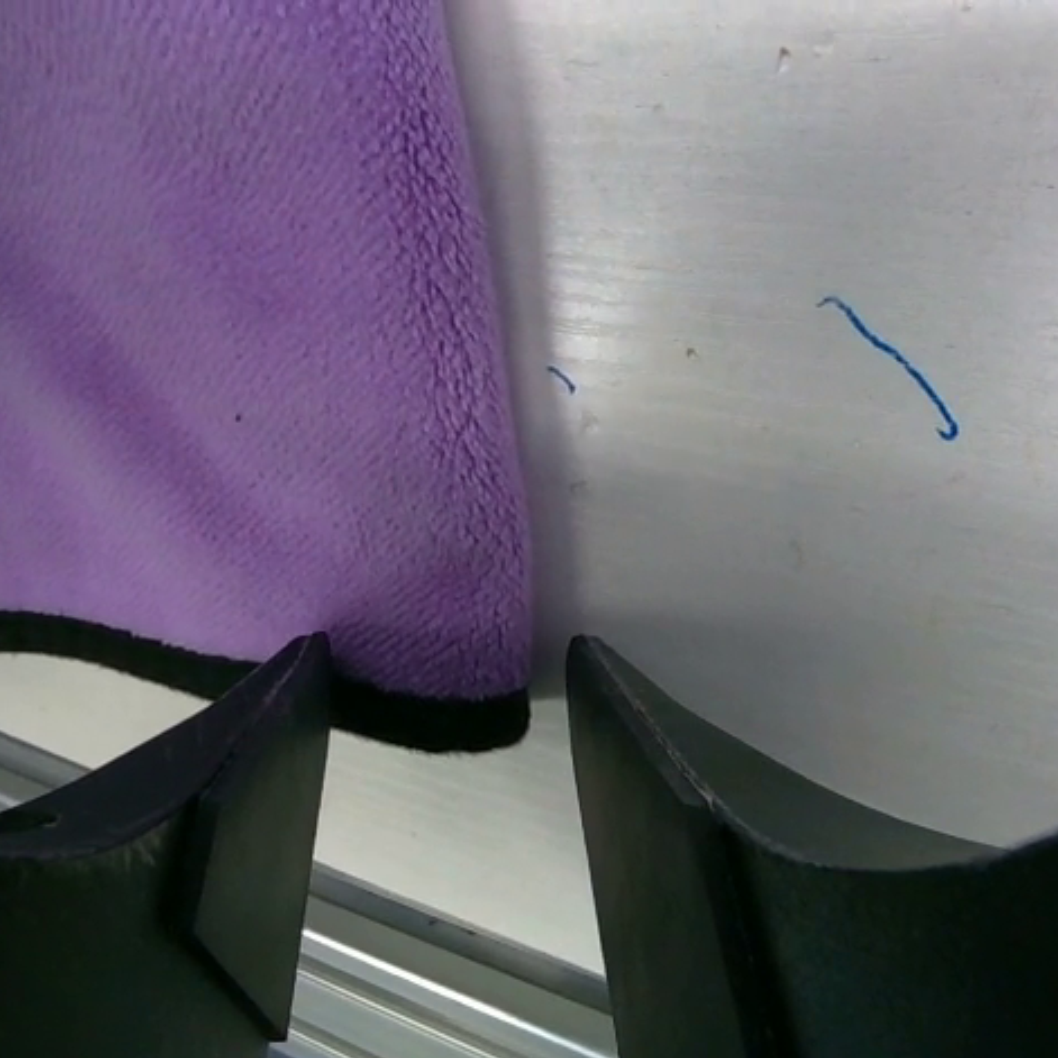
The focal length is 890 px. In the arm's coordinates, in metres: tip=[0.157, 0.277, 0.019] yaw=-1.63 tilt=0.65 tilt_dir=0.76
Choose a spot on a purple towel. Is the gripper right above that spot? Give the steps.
Purple towel: pixel (140, 259)
Going straight down, the gripper lands at: (447, 659)
Error right in the image ≈ -0.056 m
Error up in the image ≈ 0.062 m
Image right, in the arm's axes = (cos(yaw), sin(yaw)) = (cos(-1.63), sin(-1.63)) = (-0.059, -0.998)
Image up, in the arm's axes = (-sin(yaw), cos(yaw)) = (0.998, -0.059)
Move = error right * image right + error up * image up = -0.056 * (-0.059, -0.998) + 0.062 * (0.998, -0.059) = (0.065, 0.052) m
Goal = tip + move = (0.157, 0.277) + (0.065, 0.052) = (0.222, 0.329) m
Length of the move = sqrt(0.065^2 + 0.052^2) = 0.083 m
Lined up (within 0.02 m)? 0.083 >= 0.02, so no
